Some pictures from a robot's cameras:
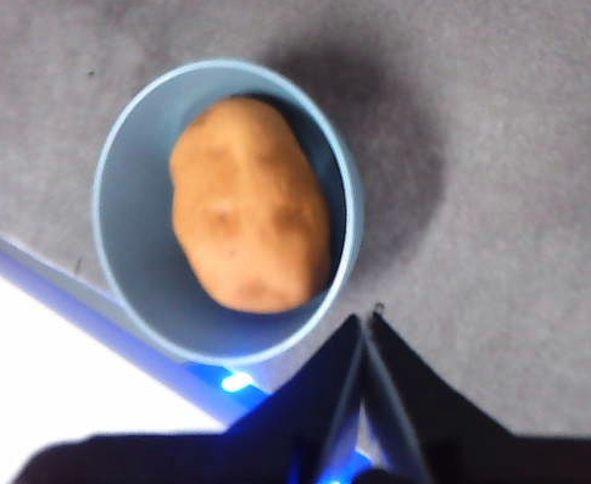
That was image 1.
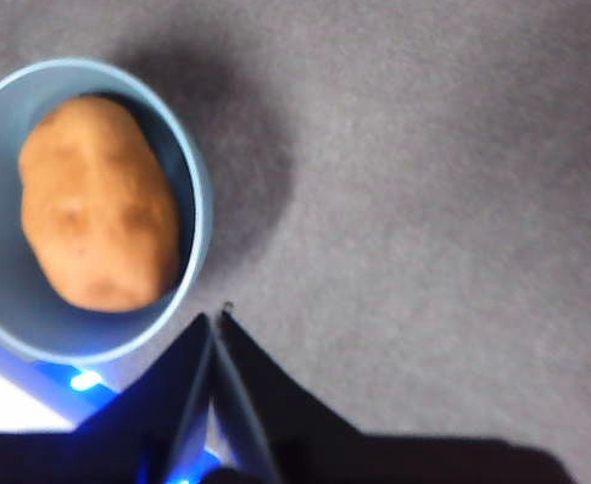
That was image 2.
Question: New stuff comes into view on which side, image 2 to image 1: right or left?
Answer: left

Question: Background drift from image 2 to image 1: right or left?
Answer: right

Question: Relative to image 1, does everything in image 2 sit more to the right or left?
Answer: left

